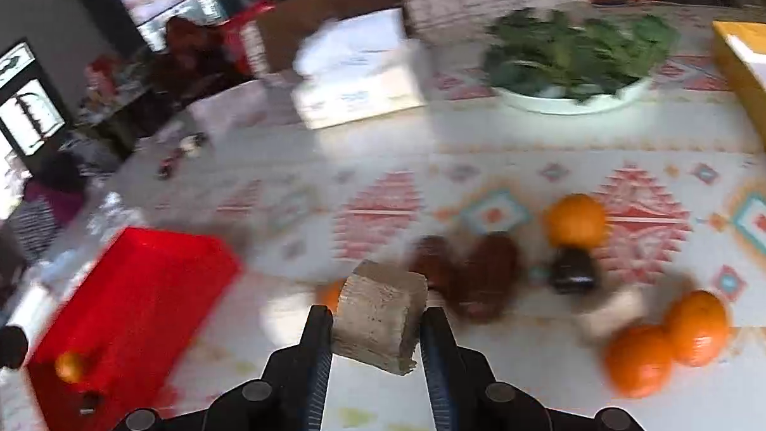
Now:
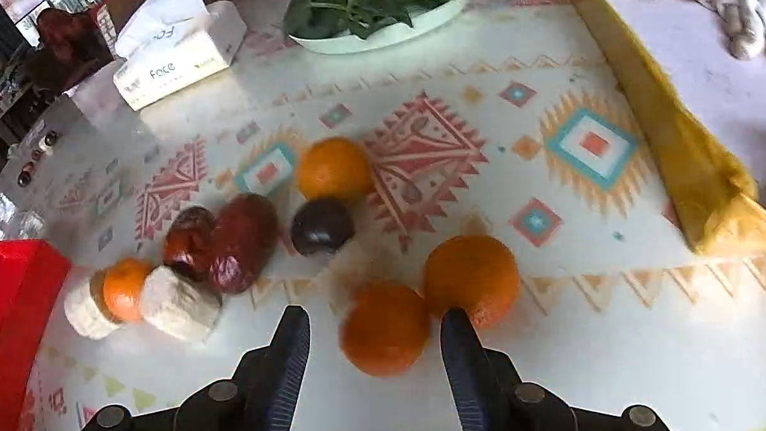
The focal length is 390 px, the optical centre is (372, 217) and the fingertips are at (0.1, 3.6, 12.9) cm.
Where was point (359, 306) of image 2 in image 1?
[620, 341]
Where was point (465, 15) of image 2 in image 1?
[650, 92]
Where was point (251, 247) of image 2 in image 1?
[511, 282]
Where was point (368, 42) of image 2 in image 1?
[577, 107]
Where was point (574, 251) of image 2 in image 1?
[754, 308]
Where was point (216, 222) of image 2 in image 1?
[467, 255]
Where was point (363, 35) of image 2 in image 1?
[579, 100]
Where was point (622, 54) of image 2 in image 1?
out of view
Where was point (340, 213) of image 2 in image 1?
[587, 262]
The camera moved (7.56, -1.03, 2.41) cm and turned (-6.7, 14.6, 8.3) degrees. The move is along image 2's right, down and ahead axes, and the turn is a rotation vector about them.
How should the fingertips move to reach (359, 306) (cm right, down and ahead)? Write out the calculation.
Match in image 1: (620, 341)
Lens distortion: too large to triangulate
Estimated depth: about 12.8 cm
Right of the camera = (x - centre x) * depth / focal length = (359 - 372) * 12.8 / 390 = -0.4 cm
Down from the camera = (y - centre y) * depth / focal length = (306 - 217) * 12.8 / 390 = 2.9 cm
Offset = (right, down, depth) - fingertips = (-0.4, 2.9, 12.8) - (0.1, 3.6, 12.9) = (-0.5, -0.7, -0.1) cm
Would the fingertips close on that exact spot? yes
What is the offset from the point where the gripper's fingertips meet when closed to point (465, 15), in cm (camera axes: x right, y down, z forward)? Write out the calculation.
Match in image 1: (650, 92)
Lens distortion: too large to triangulate
Estimated depth: about 27.6 cm
Right of the camera: about 7.5 cm
Down from the camera: about -16.1 cm
Offset = (right, down, depth) - fingertips = (7.5, -16.1, 27.6) - (0.1, 3.6, 12.9) = (7.4, -19.7, 14.7) cm
Would the fingertips close on that exact spot? no
